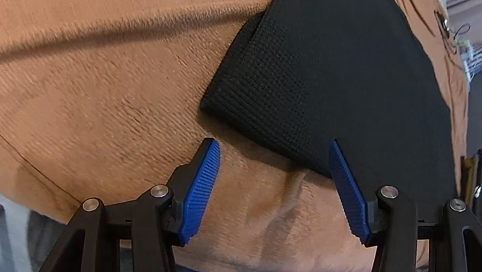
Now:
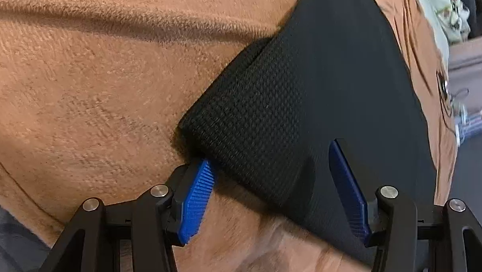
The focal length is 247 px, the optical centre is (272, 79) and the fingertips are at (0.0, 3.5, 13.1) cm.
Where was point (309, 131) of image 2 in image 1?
[313, 93]
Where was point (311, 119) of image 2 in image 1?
[313, 81]
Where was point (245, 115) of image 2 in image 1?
[255, 85]
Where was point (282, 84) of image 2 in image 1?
[282, 52]
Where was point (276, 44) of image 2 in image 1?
[269, 16]
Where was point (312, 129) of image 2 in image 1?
[316, 90]
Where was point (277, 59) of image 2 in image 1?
[272, 31]
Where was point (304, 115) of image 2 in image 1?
[307, 78]
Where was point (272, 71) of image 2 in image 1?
[270, 41]
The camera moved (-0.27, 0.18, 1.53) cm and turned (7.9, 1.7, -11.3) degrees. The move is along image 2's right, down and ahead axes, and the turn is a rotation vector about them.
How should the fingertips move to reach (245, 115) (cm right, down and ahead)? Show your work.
In image 1: (255, 85)
Lens distortion: small
Without the rotation = (255, 85) rotated by (-7.9, -1.7, 11.3) degrees = (243, 115)
Parallax in x = 243 - 245 = -2 px, too small to triangulate
Depth: about 12.0 cm
Right of the camera = (x - centre x) * depth / focal length = (245 - 272) * 12.0 / 247 = -1.3 cm
Down from the camera = (y - centre y) * depth / focal length = (115 - 79) * 12.0 / 247 = 1.7 cm
Offset = (right, down, depth) - fingertips = (-1.3, 1.7, 12.0) - (0.0, 3.5, 13.1) = (-1.3, -1.8, -1.1) cm
Between the fingers? no
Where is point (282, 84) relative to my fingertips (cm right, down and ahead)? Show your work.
In image 1: (282, 52)
Lens distortion: small
Without the rotation = (282, 52) rotated by (-7.9, -1.7, 11.3) degrees = (276, 88)
Parallax in x = 276 - 282 = -6 px, too small to triangulate
Depth: about 14.6 cm
Right of the camera = (x - centre x) * depth / focal length = (282 - 272) * 14.6 / 247 = 0.6 cm
Down from the camera = (y - centre y) * depth / focal length = (84 - 79) * 14.6 / 247 = 0.3 cm
Offset = (right, down, depth) - fingertips = (0.6, 0.3, 14.6) - (0.0, 3.5, 13.1) = (0.6, -3.2, 1.5) cm
Between the fingers? no
